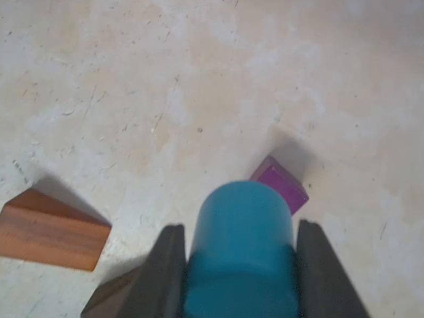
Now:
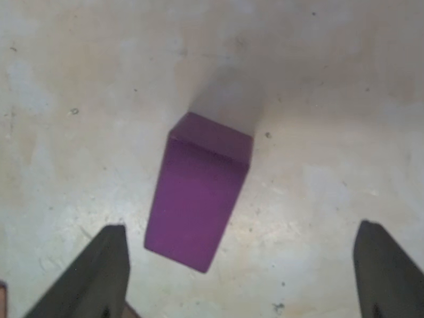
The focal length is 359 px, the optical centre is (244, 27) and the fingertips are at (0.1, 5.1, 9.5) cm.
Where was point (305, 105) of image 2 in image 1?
[337, 176]
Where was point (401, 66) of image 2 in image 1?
[395, 172]
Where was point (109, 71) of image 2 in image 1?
[229, 114]
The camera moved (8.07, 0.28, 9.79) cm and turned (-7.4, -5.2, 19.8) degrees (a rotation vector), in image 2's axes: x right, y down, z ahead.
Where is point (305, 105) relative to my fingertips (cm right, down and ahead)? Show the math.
Same point in image 1: (337, 176)
Lens distortion: small
With the camera's turn undone = (337, 176) rotated by (7.4, 5.2, -19.8) degrees = (405, 84)
Parallax in x = 405 - 305 = 100 px
Pixels from centre = 405 - 244 = 161 px
Depth = (focal length × move right - pixels from centre × move ahead) / parallax = (359 × 8.07 - 161 × 9.79) / 100 = (2897.13 - 1576.19) / 100 = 1320.94 / 100 = 13.2 cm
Right of the camera ≈ 2.3 cm
Down from the camera ≈ 2.7 cm
From the fingertips = (right, down, depth) - fingertips = (2.3, 2.7, 13.2) - (0.1, 5.1, 9.5) = (2.2, -2.4, 3.7) cm
Between the fingers? no
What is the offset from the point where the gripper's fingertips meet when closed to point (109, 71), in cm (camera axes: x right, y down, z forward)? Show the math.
Same point in image 1: (229, 114)
Lens distortion: small
With the camera's turn undone = (229, 114) rotated by (7.4, 5.2, -19.8) degrees = (283, 62)
Parallax in x = 283 - 109 = 174 px
Pixels from centre = 283 - 244 = 39 px
Depth = (focal length × move right - pixels from centre × move ahead) / parallax = (359 × 8.07 - 39 × 9.79) / 174 = (2897.13 - 381.81) / 174 = 2515.32 / 174 = 14.5 cm
Right of the camera ≈ -5.5 cm
Down from the camera ≈ 1.6 cm
From the fingertips = (right, down, depth) - fingertips = (-5.5, 1.6, 14.5) - (0.1, 5.1, 9.5) = (-5.6, -3.5, 5.0) cm
Between the fingers? no
